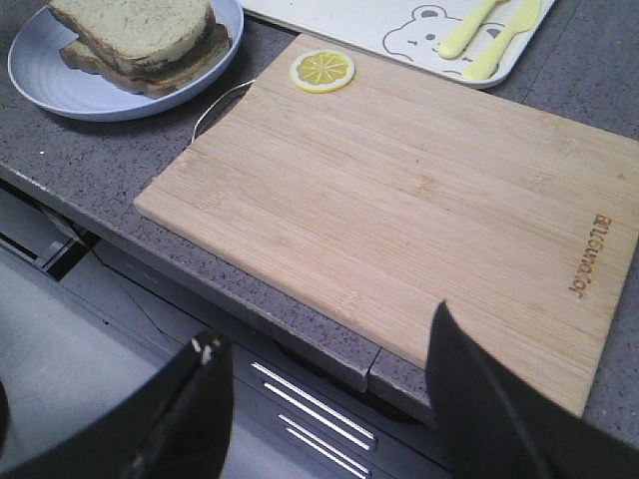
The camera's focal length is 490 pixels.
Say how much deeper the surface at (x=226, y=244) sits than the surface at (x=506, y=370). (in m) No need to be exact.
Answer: 0.26 metres
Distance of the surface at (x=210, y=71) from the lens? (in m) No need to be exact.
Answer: 0.43 metres
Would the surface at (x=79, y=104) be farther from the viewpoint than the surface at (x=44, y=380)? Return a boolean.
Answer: false
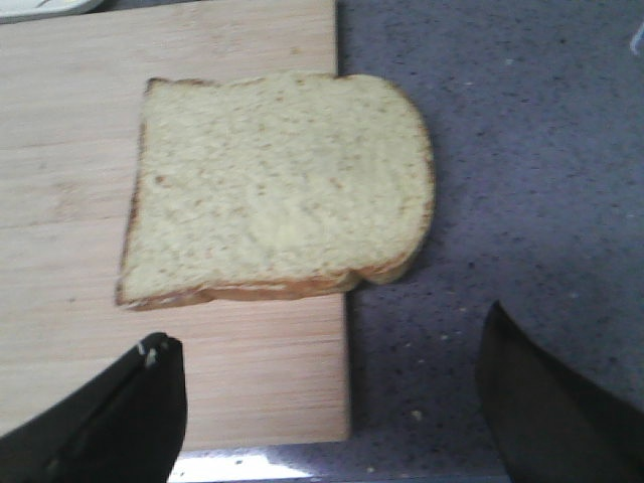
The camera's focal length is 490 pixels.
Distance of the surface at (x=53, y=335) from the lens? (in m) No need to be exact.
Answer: 0.24 metres
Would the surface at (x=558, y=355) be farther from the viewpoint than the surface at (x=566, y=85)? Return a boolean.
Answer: false
